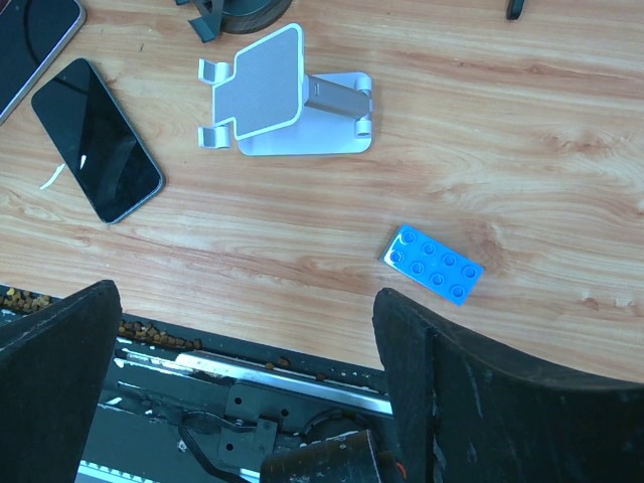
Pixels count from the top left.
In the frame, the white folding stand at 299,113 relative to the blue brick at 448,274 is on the left.
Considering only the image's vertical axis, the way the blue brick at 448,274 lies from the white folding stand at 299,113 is down.
